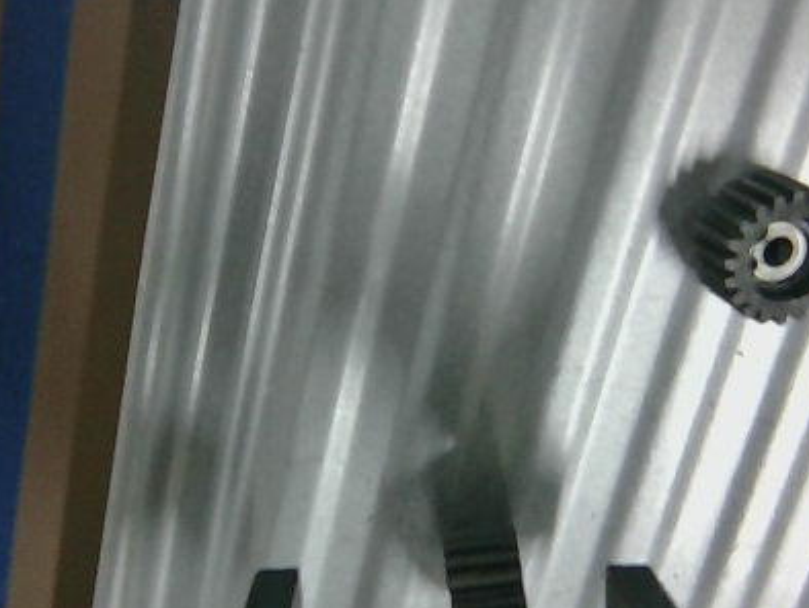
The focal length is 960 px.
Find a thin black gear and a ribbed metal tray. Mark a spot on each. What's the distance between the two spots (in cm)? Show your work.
Thin black gear: at (485, 561), depth ~ 15.3 cm
Ribbed metal tray: at (337, 93), depth ~ 14.2 cm
Offset in the image plane ~ 7.7 cm
Depth offset = 15.3 - 14.2 = 1.1 cm
Straight-line distance = sqrt(offset in the image plane**2 + depth offset**2) = sqrt(7.7**2 + 1.1**2) = 7.8 cm
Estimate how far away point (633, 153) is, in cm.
14.7
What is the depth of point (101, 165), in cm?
14.5
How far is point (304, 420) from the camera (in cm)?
15.8
